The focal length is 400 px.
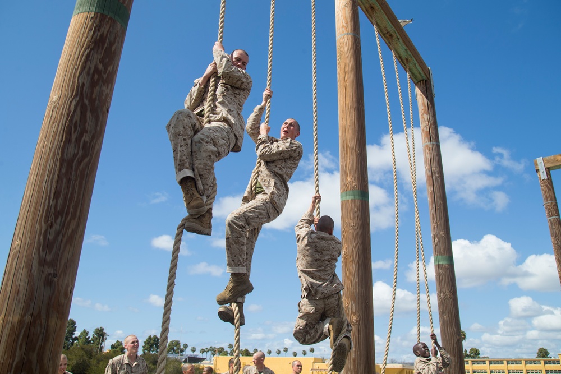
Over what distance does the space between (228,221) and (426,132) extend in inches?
181

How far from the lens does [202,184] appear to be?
2451 millimetres

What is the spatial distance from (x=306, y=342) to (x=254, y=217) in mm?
1169

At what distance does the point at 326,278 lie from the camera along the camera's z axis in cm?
307

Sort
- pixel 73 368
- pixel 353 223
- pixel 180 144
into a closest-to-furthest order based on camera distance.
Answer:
1. pixel 180 144
2. pixel 353 223
3. pixel 73 368

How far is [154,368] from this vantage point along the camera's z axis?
93.3ft

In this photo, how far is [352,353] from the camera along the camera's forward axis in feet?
11.1

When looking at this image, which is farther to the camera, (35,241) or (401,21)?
(401,21)

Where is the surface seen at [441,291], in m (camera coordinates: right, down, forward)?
(2.18, 1.43, 5.49)

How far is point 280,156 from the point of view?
3.08 m

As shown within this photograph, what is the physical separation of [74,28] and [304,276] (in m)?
2.20

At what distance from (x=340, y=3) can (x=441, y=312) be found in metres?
4.13

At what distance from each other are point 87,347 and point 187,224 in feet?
114

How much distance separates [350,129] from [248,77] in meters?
1.42

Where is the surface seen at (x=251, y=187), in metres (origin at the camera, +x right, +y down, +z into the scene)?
(-0.22, 0.00, 3.03)

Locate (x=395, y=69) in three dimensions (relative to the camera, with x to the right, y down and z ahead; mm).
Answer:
(1561, -1595, 5469)

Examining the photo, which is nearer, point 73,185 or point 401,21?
point 73,185

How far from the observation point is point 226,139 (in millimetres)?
2688

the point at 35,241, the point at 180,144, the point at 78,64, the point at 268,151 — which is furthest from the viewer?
the point at 268,151

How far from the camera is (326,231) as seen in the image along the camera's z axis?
3.16 metres

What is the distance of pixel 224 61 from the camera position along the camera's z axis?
112 inches

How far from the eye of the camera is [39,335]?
4.91ft

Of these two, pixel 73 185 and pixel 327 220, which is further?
pixel 327 220
